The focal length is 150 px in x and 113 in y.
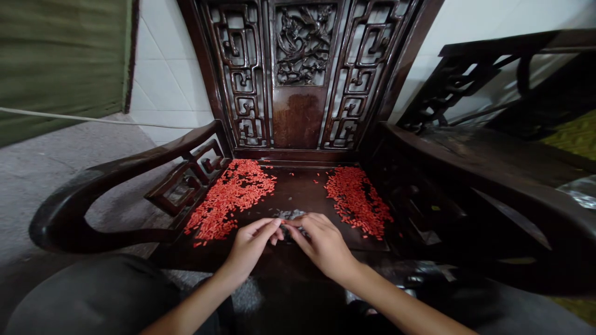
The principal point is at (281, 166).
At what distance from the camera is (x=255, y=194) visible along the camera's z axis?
1.578ft

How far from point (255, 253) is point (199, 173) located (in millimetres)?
332

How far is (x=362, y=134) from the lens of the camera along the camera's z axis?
53.8cm

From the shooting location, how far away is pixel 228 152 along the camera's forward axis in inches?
24.54

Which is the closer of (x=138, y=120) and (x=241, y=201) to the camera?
(x=241, y=201)

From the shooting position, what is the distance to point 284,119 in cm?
51.1

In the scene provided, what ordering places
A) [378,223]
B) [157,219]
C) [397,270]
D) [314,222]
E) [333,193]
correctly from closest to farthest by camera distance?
[314,222], [397,270], [378,223], [333,193], [157,219]

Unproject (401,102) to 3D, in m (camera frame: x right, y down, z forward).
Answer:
(0.437, -0.312, 0.531)

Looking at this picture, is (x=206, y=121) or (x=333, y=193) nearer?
(x=333, y=193)

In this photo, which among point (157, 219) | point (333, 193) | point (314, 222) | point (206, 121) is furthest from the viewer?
point (157, 219)

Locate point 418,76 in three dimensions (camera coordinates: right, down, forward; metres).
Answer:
(0.426, -0.374, 0.452)

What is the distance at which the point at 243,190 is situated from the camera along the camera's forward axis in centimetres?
49.6

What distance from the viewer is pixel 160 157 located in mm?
301

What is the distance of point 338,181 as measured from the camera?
0.527 m

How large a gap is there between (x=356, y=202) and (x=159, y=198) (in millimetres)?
512

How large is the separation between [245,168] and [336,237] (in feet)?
1.524

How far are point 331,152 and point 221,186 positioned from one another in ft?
1.517

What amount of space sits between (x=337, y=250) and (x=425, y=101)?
1.841 feet

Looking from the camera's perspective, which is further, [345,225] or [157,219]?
[157,219]

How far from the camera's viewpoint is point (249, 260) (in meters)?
0.236

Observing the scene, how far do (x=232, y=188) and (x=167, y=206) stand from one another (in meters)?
0.195

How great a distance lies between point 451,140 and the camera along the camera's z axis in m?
0.417

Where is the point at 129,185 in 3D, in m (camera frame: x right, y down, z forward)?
(-0.705, 0.114, 0.672)
